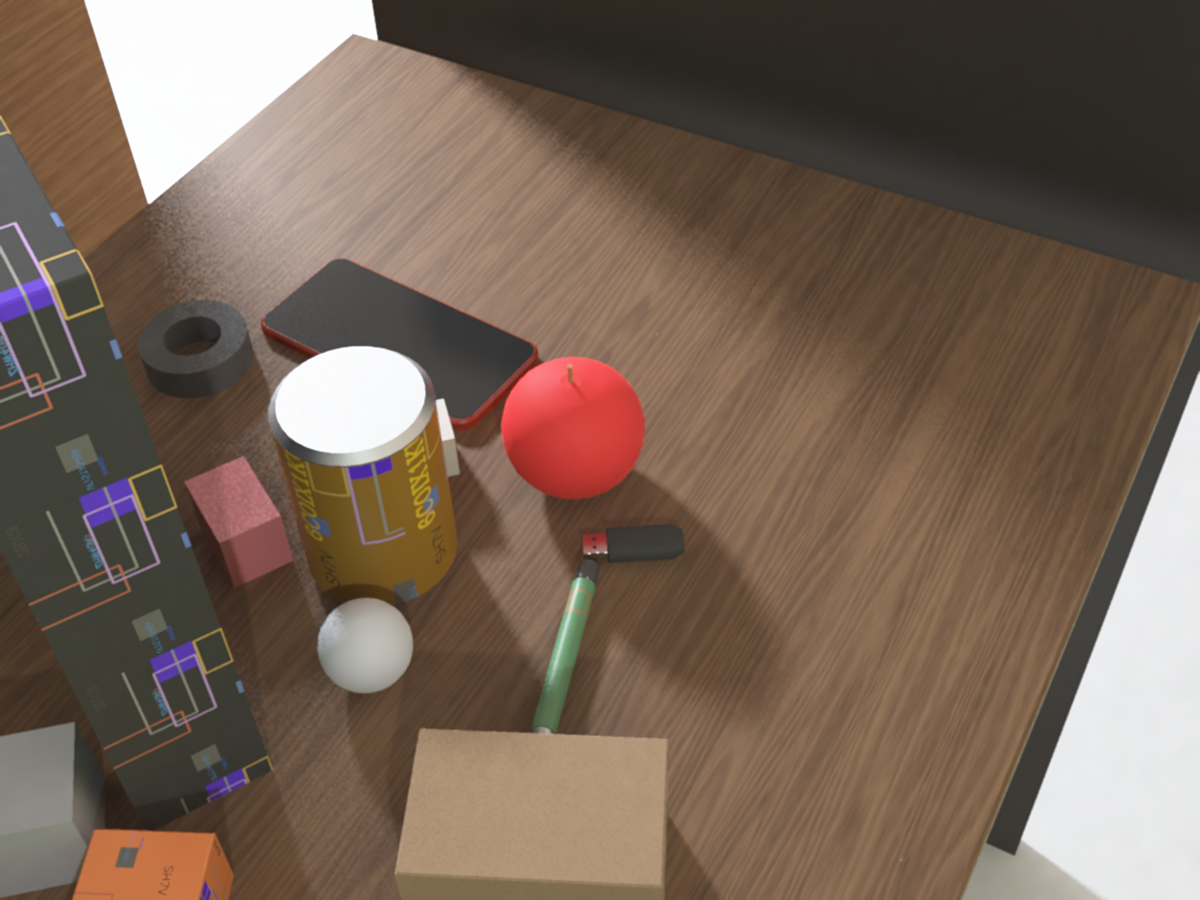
Q: Does the gap between the lens and the marker located at x=566, y=649 exceed 33 centimetres?
A: Yes.
Q: Quick check: how far is the plug located at x=635, y=543 from the ball located at x=365, y=645? (in centimetres) Leave out the unit.
A: 15
Q: Please determine how far apart the spot at x=453, y=619 and the spot at x=532, y=817 are. (in centimetres) Leave out the unit.
A: 16
Q: Which has the larger distance to the camera, the spot at x=647, y=849 or the ball located at x=365, y=645?
A: ball located at x=365, y=645
Q: the depth at the plug located at x=635, y=543? (in centimetres) Leave out the unit.
A: 72
Q: is the spot at x=1092, y=530 further away than 200 centimetres from cam
A: No.
Q: Which is farther out, the spot at x=432, y=502 or the spot at x=532, y=817?
A: spot at x=432, y=502
